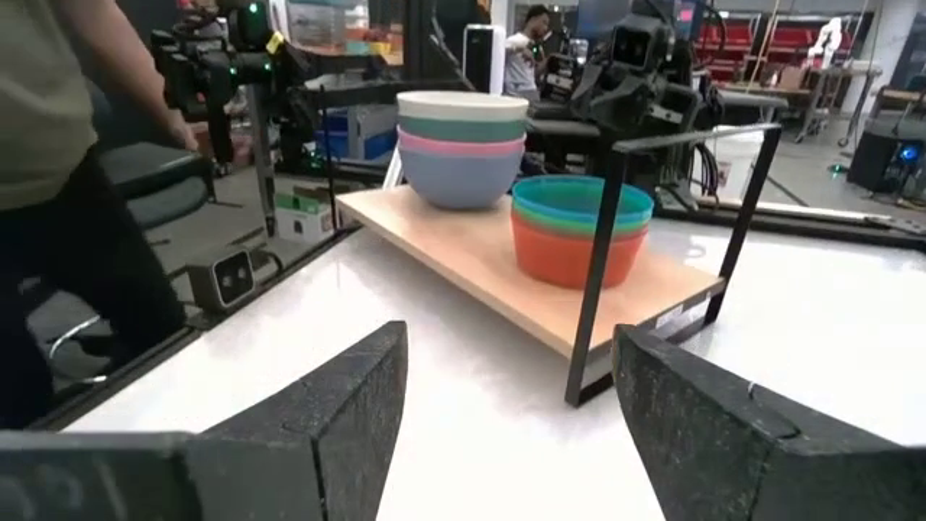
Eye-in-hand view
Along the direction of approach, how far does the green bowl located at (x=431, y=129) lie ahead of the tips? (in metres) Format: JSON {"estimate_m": 0.411}
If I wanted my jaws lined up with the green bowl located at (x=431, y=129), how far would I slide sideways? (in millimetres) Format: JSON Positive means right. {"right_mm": -50}
